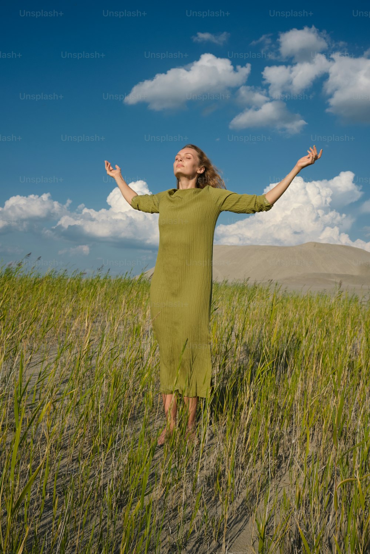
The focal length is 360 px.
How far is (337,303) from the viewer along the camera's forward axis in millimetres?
5707

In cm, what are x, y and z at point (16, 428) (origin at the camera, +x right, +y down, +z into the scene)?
(-51, 46, 110)

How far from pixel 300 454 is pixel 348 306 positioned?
4472mm

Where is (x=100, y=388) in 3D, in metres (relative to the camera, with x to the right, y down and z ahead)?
(-0.47, 0.62, 2.03)

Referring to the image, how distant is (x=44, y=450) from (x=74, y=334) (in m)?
1.75

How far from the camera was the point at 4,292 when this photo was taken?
3865 mm

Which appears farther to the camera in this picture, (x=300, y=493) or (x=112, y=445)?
(x=112, y=445)

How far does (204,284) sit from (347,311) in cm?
392

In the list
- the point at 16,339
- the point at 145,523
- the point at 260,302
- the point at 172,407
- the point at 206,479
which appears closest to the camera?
the point at 145,523

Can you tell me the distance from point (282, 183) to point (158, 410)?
1.70 meters

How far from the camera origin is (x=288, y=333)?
3521 mm

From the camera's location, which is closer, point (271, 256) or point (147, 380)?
point (147, 380)

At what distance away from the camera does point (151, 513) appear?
1.48 meters

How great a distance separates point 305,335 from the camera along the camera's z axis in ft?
9.88

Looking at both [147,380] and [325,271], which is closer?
[147,380]

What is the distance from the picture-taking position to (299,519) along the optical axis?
152 centimetres

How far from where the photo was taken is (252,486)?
5.82 feet

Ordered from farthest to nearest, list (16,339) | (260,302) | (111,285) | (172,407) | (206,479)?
(111,285), (260,302), (16,339), (172,407), (206,479)

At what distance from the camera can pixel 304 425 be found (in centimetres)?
209

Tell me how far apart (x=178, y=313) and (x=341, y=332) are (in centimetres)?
243

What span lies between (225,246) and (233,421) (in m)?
29.4

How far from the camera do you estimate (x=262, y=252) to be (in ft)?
84.5

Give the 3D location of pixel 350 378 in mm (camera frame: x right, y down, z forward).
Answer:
(1295, 793, 2857)
